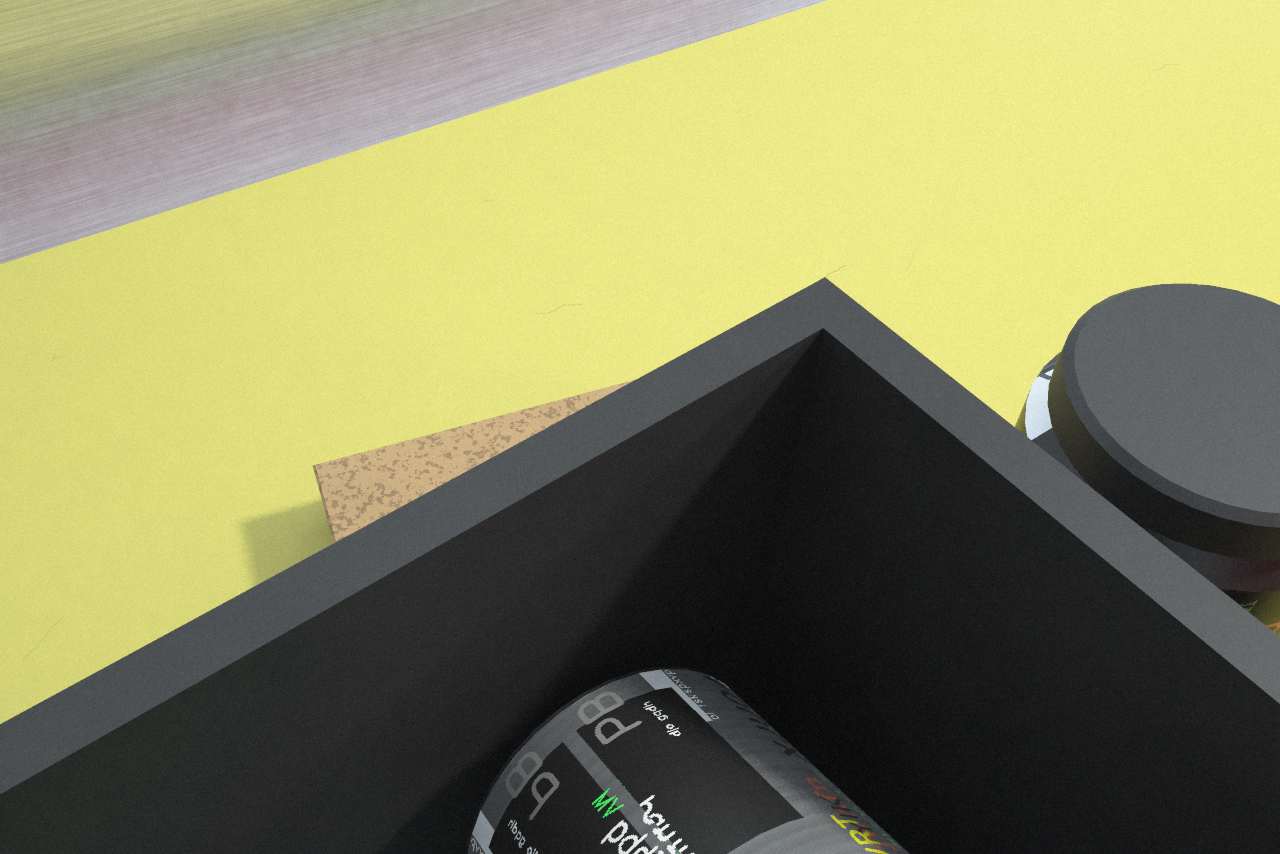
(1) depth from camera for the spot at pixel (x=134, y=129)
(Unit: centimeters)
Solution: 52.0
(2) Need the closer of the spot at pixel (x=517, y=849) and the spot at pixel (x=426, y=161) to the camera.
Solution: spot at pixel (x=517, y=849)
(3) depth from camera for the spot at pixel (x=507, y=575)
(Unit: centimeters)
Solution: 19.0
